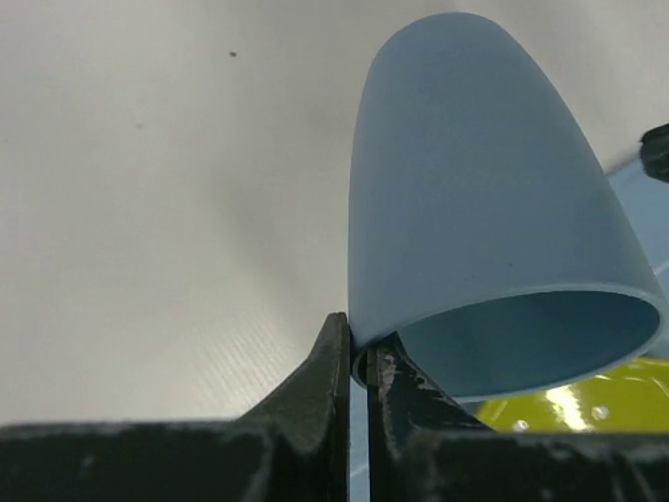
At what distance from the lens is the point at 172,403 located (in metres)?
0.286

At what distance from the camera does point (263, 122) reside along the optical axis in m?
0.278

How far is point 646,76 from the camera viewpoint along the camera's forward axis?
0.929 ft

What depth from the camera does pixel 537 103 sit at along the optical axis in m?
0.132

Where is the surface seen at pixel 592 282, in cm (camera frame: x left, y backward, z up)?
(-5.1, -9.9, -0.6)

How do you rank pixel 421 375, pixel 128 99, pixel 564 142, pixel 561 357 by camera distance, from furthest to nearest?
pixel 128 99 > pixel 561 357 > pixel 564 142 > pixel 421 375

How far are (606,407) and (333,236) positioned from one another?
7.19 inches

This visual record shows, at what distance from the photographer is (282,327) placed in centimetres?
28.5

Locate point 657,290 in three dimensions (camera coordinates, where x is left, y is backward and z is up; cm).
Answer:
(-7.1, -10.9, -0.9)

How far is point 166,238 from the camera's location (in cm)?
28.0

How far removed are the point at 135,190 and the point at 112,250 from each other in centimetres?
3.4

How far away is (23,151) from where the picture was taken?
27.5 cm

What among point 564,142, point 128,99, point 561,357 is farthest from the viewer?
point 128,99

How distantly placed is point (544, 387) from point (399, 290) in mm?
68

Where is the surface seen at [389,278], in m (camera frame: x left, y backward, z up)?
(-0.012, -0.115, -0.006)

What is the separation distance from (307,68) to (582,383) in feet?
0.754

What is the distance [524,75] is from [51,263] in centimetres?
25.0

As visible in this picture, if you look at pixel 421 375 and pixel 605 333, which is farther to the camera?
pixel 605 333

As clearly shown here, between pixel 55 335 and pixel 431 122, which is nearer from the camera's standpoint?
pixel 431 122

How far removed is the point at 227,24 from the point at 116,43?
0.187 feet

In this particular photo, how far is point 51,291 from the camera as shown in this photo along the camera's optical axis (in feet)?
0.920

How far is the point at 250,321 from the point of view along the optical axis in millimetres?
284

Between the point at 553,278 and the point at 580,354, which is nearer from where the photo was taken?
the point at 553,278
